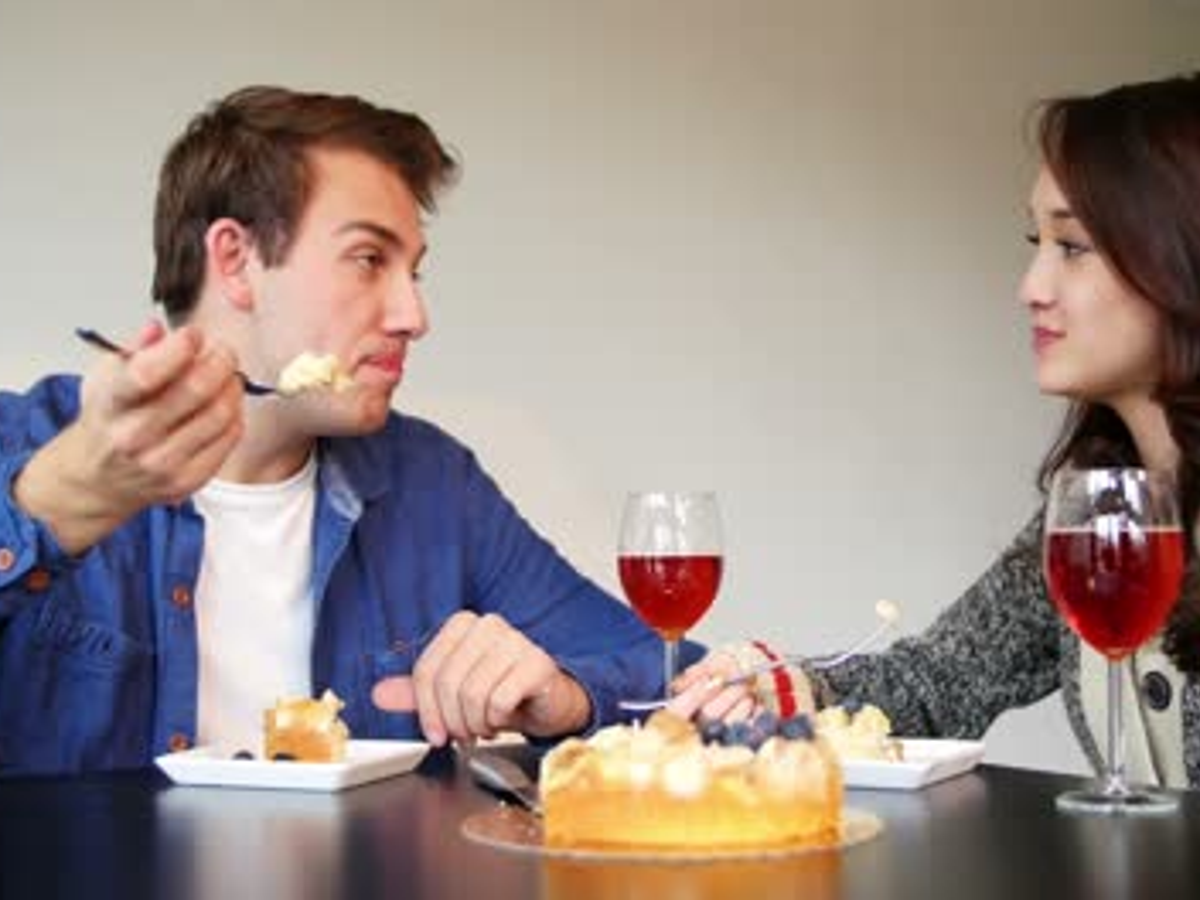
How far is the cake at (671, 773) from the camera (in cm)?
97.4
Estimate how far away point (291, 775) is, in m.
1.270
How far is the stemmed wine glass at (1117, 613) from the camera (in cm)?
119.0
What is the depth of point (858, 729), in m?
1.280
